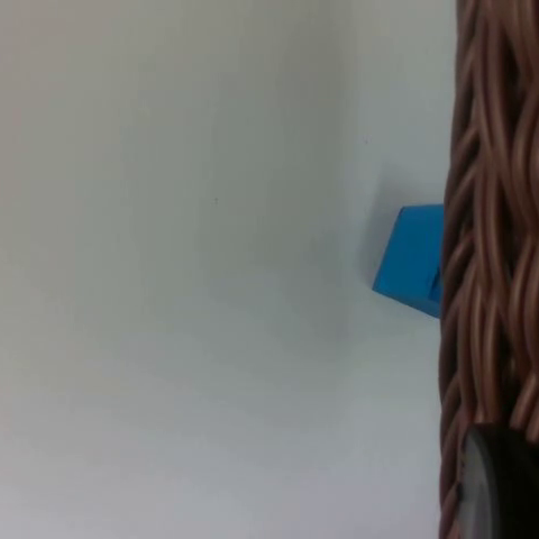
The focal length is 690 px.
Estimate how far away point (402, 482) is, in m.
0.40
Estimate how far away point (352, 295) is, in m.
0.38
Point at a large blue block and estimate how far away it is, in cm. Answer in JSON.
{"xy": [410, 272], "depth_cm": 35.3}
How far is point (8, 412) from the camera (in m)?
0.31
